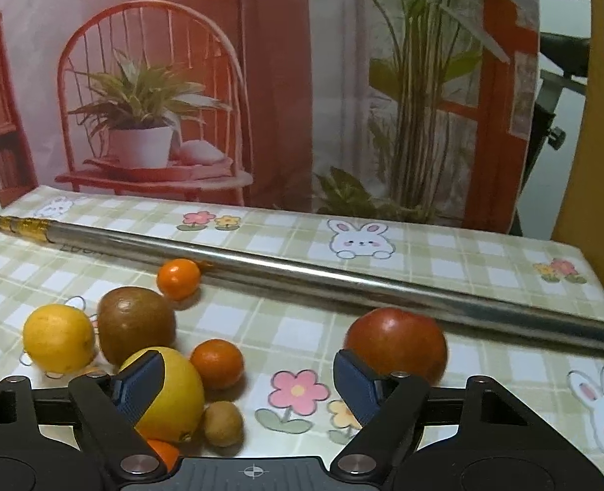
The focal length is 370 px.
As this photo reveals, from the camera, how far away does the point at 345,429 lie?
221 mm

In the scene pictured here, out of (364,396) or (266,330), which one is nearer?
(364,396)

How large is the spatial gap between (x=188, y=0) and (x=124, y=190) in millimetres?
415

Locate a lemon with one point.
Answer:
[172,394]

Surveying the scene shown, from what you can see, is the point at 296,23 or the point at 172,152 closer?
the point at 296,23

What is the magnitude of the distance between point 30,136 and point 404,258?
819 mm

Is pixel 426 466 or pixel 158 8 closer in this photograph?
pixel 426 466

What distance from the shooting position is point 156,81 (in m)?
0.589

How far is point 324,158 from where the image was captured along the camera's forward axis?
640 millimetres

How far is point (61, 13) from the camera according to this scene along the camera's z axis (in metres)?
0.509

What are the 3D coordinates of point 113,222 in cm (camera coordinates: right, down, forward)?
(-24.9, -3.3, 45.0)

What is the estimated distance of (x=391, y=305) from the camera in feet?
0.988

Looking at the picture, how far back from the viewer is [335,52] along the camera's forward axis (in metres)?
0.536

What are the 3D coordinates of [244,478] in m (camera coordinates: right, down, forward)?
(-0.008, 0.037, 0.050)

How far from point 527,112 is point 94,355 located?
69.2cm

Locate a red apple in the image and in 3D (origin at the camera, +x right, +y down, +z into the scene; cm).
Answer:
[397,344], at (5.9, 5.8, 21.4)

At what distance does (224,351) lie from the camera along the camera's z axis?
23.9 cm

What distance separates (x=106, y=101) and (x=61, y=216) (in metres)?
0.282

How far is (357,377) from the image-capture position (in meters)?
0.111
